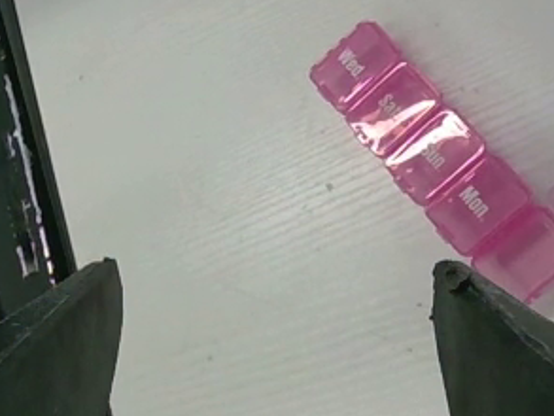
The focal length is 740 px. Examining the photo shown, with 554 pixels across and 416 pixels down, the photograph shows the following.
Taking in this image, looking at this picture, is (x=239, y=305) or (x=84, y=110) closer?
(x=239, y=305)

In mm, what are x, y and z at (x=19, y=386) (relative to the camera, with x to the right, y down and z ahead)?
(-32, 22, 92)

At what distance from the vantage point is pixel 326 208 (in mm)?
355

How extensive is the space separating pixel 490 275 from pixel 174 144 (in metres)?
0.18

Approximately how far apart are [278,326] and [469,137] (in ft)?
0.42

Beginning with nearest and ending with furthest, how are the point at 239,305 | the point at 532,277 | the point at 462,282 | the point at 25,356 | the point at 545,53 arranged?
the point at 25,356 → the point at 462,282 → the point at 532,277 → the point at 545,53 → the point at 239,305

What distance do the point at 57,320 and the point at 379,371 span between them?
0.807ft

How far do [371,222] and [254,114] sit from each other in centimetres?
8.4

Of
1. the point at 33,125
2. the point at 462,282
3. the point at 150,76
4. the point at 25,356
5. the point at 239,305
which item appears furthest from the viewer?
the point at 33,125

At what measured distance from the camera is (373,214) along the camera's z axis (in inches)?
13.60

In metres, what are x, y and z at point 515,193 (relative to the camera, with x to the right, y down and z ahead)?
(0.097, -0.006, 0.300)

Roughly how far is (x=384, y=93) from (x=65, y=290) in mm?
229

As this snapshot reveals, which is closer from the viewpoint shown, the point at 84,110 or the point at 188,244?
the point at 188,244

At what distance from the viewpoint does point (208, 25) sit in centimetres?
39.5

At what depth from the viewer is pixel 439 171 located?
0.31 metres

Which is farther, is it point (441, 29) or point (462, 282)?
point (441, 29)

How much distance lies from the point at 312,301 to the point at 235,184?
0.07 metres

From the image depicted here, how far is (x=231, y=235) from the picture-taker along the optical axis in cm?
37.3

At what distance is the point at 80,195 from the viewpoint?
413mm

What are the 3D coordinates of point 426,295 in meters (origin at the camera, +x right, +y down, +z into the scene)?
(0.067, 0.039, 0.331)

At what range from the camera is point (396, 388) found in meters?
0.33

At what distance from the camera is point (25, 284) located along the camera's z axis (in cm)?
41.8

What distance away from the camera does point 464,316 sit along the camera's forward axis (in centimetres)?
12.5
